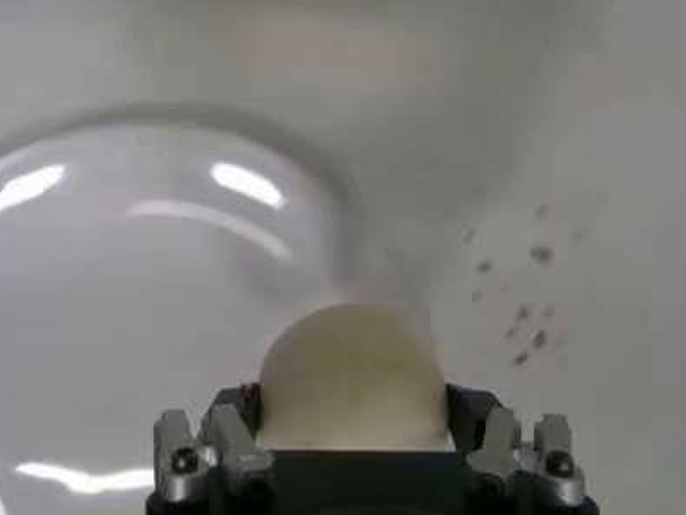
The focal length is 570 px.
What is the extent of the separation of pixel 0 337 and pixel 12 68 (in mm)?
150

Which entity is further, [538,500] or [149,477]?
[149,477]

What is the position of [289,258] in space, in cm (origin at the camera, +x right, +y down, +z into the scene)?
(-3.1, 0.1, 32.3)

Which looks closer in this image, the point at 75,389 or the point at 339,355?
the point at 339,355

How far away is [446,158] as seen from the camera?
0.35 m

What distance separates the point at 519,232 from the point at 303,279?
135 mm

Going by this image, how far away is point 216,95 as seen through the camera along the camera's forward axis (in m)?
0.31

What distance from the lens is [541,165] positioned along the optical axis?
0.36 metres

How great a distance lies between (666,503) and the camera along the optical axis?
34.8cm

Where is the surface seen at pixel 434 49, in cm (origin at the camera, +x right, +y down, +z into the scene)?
(5.6, -12.7, 35.5)

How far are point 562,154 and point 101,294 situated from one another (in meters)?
0.29

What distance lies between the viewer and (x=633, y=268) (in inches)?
14.17

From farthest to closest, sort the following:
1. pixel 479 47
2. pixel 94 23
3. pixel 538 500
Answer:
pixel 479 47
pixel 94 23
pixel 538 500

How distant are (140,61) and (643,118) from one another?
12.29 inches

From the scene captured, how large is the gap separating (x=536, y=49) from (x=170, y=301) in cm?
27.2

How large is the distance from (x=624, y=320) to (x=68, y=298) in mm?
326

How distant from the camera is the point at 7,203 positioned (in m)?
0.29

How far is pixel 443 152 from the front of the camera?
0.35 meters

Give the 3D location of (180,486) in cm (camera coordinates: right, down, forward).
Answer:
(-4.0, 5.7, 13.9)

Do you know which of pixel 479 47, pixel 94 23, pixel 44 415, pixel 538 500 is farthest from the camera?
pixel 479 47

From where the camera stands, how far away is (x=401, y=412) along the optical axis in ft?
0.73

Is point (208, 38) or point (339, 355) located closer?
point (339, 355)

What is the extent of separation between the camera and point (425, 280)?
33.2 centimetres
